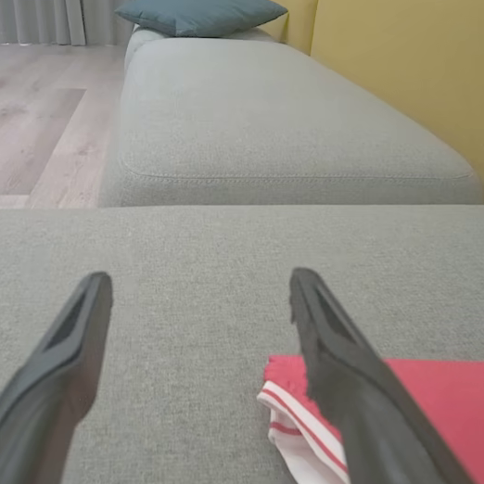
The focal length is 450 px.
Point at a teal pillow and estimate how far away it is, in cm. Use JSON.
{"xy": [200, 10], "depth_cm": 155.6}
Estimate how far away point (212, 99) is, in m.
0.80
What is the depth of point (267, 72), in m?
1.04
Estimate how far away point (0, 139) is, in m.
1.63
